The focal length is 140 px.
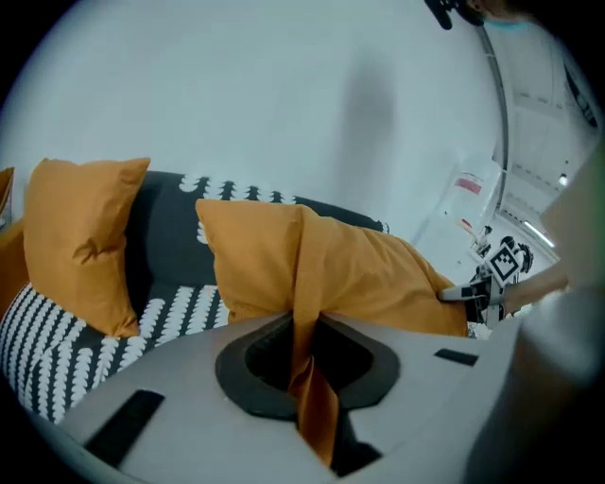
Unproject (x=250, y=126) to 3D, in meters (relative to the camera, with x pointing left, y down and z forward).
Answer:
(0.130, -0.277, 0.285)

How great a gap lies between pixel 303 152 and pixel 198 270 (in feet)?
1.455

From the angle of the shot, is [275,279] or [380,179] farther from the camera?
[380,179]

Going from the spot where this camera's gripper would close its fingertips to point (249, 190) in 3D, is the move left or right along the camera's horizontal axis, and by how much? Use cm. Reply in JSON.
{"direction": "left", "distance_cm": 15.0}

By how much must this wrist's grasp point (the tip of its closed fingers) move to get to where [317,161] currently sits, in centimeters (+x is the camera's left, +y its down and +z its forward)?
(-3.4, -28.1, 27.7)

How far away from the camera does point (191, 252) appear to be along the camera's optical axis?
0.317 m

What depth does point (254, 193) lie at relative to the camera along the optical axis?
0.358 m

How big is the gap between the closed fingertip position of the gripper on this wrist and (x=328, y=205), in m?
0.400

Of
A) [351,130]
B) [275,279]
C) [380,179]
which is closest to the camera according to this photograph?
[275,279]

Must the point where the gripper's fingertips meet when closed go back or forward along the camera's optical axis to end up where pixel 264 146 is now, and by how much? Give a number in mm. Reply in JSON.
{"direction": "forward", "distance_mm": 215}

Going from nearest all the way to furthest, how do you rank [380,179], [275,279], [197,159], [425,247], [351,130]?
1. [275,279]
2. [197,159]
3. [351,130]
4. [380,179]
5. [425,247]

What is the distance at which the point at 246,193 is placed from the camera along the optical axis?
0.347 metres

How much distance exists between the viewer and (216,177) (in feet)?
1.064

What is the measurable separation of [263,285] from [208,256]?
32.4 cm

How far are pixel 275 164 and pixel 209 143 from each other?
18.0cm

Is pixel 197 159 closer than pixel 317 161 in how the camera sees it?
Yes

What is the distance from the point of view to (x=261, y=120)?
286 millimetres

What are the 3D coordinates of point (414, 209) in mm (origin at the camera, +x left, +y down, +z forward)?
(-611, -160, 655)

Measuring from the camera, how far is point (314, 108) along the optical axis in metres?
0.300

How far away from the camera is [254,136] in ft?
0.996

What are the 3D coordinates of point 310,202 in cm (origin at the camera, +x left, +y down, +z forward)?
(-2.4, -11.2, 43.8)

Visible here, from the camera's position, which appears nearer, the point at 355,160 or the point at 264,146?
the point at 264,146

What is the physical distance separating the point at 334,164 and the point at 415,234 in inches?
29.99

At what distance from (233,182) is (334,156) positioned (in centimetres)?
30.2

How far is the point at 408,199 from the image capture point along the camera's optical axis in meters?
0.601

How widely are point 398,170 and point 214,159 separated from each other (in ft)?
2.136

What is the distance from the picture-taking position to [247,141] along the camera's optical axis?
304mm
